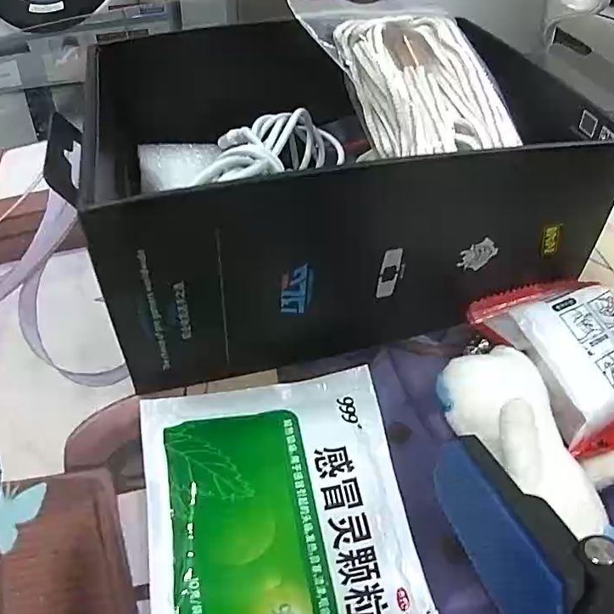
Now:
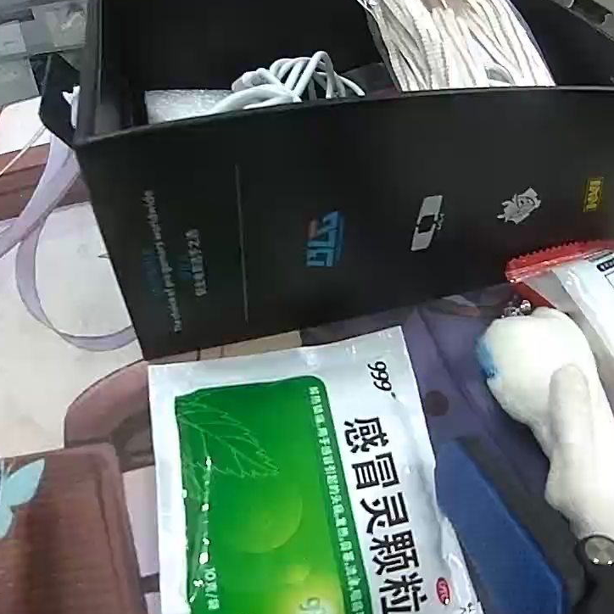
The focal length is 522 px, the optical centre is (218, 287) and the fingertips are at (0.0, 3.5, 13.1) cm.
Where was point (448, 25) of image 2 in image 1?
[418, 83]
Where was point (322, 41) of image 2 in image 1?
[303, 94]
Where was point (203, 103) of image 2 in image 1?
[192, 158]
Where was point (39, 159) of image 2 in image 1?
[38, 205]
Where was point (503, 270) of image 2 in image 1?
[464, 312]
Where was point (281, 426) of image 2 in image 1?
[258, 454]
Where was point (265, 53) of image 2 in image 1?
[250, 107]
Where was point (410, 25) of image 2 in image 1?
[383, 85]
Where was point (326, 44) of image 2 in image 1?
[306, 98]
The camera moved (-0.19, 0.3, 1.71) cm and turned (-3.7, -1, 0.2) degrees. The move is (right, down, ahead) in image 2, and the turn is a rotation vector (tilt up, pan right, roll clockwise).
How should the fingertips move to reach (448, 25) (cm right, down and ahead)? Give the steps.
Match in image 1: (418, 83)
Lens distortion: too large to triangulate
Estimated depth ≈ 15.3 cm
Right of the camera ≈ 8.0 cm
Down from the camera ≈ -9.1 cm
From the fingertips = (right, down, depth) − fingertips = (8.0, -9.1, 15.3) − (0.0, 3.5, 13.1) = (8.0, -12.6, 2.2) cm
Would closing now pinch that exact spot? no
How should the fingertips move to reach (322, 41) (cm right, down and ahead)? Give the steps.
Match in image 1: (303, 94)
Lens distortion: too large to triangulate
Estimated depth ≈ 19.9 cm
Right of the camera ≈ 4.4 cm
Down from the camera ≈ -10.3 cm
From the fingertips = (right, down, depth) − fingertips = (4.4, -10.3, 19.9) − (0.0, 3.5, 13.1) = (4.4, -13.8, 6.8) cm
Would closing now pinch that exact spot? no
